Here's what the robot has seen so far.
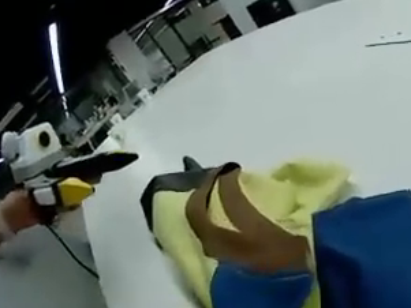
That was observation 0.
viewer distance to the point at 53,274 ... 366 mm.
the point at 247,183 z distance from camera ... 186 mm.
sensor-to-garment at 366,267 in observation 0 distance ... 115 mm.
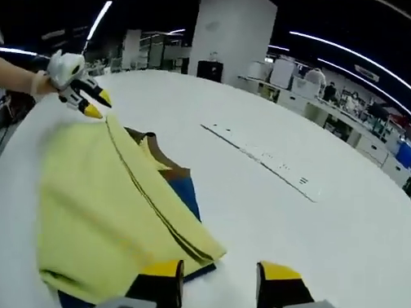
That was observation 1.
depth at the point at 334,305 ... 85 mm.
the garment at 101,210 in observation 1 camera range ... 149 mm.
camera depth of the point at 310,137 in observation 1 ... 505 mm.
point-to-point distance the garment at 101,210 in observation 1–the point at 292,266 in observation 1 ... 208 mm.
